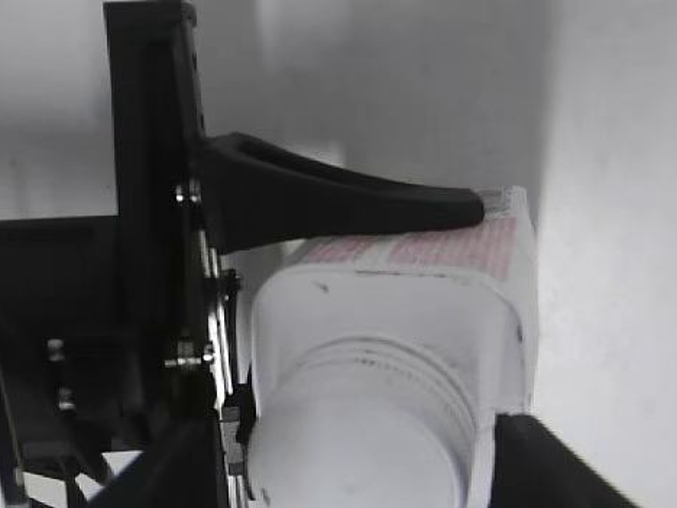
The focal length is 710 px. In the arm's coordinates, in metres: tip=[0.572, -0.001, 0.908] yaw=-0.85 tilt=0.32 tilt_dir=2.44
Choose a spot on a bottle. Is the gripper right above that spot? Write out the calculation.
Bottle: at (394, 343)
Where the gripper would land: (355, 461)
Error right in the image ≈ 0.001 m
Error up in the image ≈ 0.012 m
Image right, in the arm's axes = (cos(yaw), sin(yaw)) = (cos(-0.85), sin(-0.85)) = (0.660, -0.751)
Image up, in the arm's axes = (-sin(yaw), cos(yaw)) = (0.751, 0.660)
Move = error right * image right + error up * image up = 0.001 * (0.660, -0.751) + 0.012 * (0.751, 0.660) = (0.010, 0.007) m
New position = tip + move = (0.572, -0.001) + (0.010, 0.007) = (0.582, 0.006) m
Length of the move = sqrt(0.010^2 + 0.007^2) = 0.012 m
Lined up (within 0.02 m)? 0.012 < 0.02, so yes
